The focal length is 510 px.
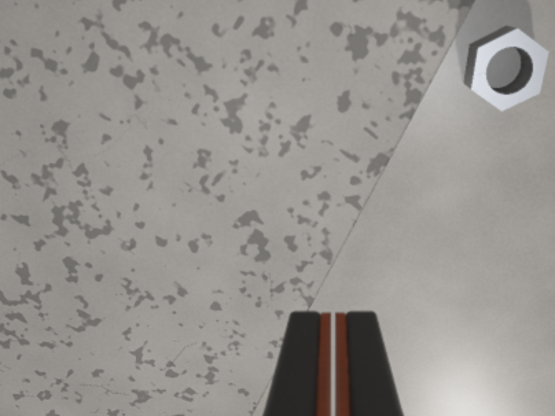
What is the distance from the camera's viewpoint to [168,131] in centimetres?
16.3

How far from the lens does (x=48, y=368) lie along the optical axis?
0.208m

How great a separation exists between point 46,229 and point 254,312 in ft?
0.251

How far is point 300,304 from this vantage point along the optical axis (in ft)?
0.604

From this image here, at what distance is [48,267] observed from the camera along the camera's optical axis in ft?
0.619

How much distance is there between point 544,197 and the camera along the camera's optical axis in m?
0.157

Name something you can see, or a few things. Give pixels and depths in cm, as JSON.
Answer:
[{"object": "nut", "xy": [525, 74], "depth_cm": 13.8}]

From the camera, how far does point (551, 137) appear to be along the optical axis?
149 mm

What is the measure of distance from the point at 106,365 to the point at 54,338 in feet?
0.071

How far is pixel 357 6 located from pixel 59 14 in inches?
3.33

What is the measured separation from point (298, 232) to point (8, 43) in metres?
0.103

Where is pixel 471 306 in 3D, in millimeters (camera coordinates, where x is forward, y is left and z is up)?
(176, -70, -36)

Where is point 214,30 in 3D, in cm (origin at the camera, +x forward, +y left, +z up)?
(15.0, 1.7, 5.1)

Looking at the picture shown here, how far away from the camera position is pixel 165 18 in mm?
150

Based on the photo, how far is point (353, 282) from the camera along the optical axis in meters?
0.178
